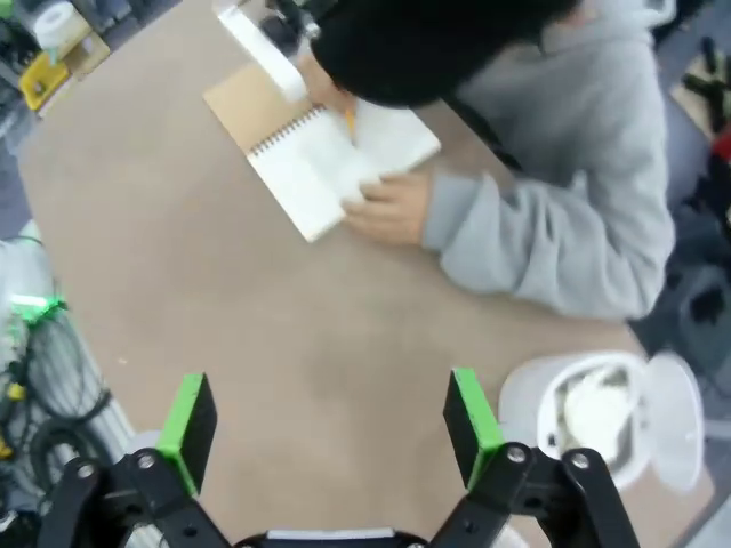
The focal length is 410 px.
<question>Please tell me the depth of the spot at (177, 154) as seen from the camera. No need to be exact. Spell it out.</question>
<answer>Fifty-three centimetres.</answer>
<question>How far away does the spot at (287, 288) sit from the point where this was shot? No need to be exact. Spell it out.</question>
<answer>Forty-nine centimetres.</answer>
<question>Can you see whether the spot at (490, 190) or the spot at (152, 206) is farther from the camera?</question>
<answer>The spot at (152, 206).</answer>
